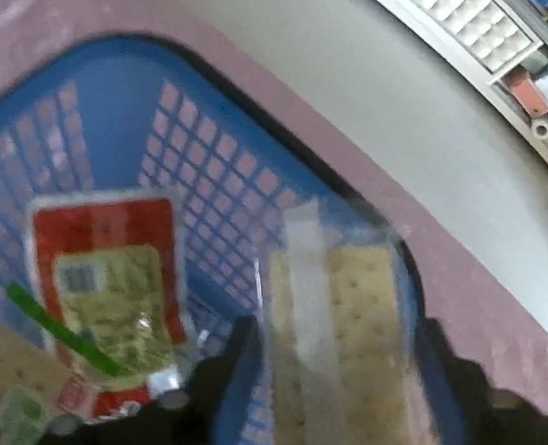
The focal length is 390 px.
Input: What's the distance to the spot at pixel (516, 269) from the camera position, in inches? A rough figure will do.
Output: From the viewpoint of this photo, the spot at pixel (516, 269) is 40 in away.
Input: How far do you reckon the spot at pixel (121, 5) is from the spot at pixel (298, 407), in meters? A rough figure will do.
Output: The segment joining the spot at pixel (121, 5) and the spot at pixel (298, 407) has a length of 0.35 m.
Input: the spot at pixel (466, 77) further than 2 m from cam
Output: no
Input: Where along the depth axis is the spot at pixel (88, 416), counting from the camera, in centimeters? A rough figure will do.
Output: The depth of the spot at pixel (88, 416) is 15 cm.
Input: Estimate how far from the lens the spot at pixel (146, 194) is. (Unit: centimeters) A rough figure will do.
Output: Along the camera's viewing axis, the spot at pixel (146, 194) is 19 cm out.
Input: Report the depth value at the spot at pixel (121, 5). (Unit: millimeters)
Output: Along the camera's viewing axis, the spot at pixel (121, 5) is 298 mm out.
